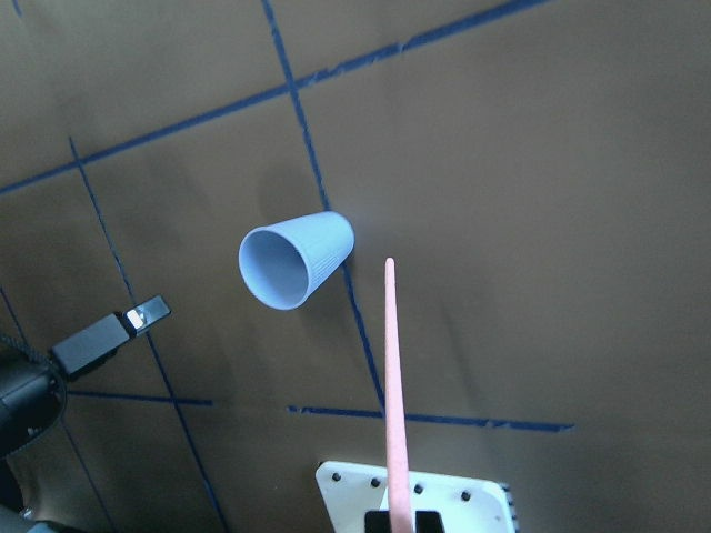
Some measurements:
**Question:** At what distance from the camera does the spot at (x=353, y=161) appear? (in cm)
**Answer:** Its depth is about 51.9 cm.

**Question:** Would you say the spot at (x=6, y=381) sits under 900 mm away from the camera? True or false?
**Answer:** true

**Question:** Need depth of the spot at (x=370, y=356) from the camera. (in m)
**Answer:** Estimated at 0.598 m.

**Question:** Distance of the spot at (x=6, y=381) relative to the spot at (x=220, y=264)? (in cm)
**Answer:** Roughly 30.4 cm.

